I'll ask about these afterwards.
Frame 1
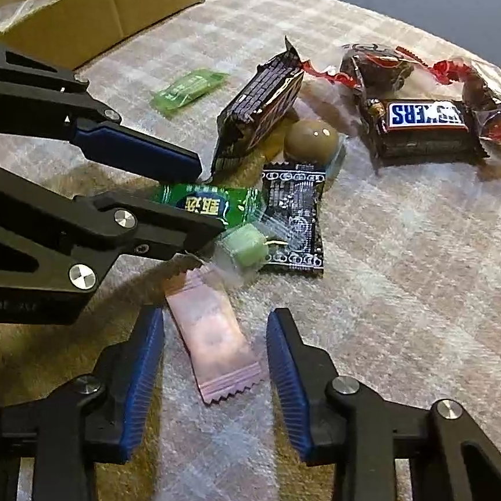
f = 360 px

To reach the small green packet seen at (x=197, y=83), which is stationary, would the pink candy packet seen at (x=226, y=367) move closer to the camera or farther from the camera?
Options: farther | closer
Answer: farther
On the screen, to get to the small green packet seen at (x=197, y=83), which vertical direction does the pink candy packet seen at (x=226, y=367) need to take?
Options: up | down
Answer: up
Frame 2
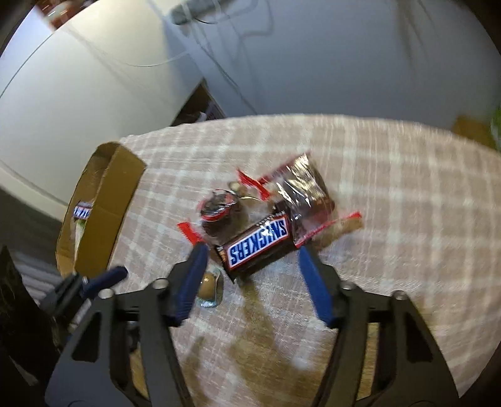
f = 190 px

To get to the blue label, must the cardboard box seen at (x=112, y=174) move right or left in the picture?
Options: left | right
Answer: right
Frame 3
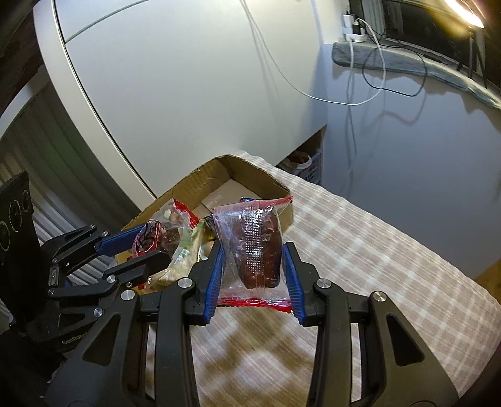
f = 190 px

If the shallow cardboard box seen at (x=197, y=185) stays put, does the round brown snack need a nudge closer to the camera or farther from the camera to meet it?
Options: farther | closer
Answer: farther
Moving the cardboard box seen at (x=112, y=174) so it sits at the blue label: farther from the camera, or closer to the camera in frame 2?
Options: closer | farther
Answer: closer
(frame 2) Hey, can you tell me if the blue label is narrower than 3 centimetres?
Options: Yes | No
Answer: Yes
